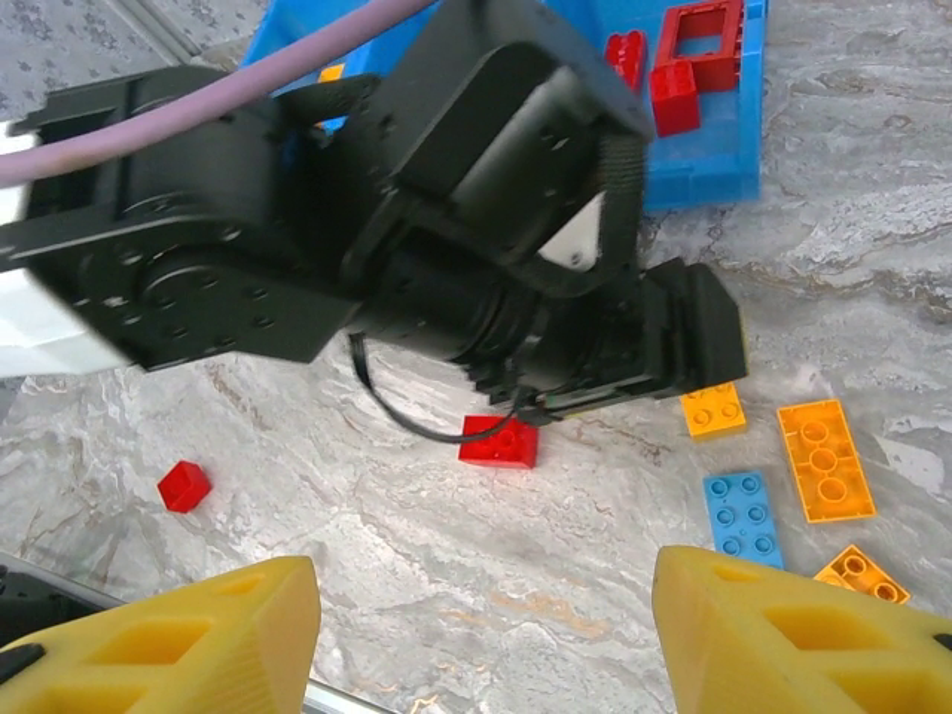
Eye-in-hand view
[request] Give the depth of the blue lego @ x=738, y=505 relative to the camera. No need to be exact.
[reply] Around 0.32 meters.
[request] How long is a straight line from the fingertips to the orange lego @ x=824, y=460? No need to be exact.
[reply] roughly 0.28 meters
[request] side-to-side offset of the blue lego @ x=738, y=505 from fingertips
No need to be exact.
[reply] 0.14 meters right, roughly.
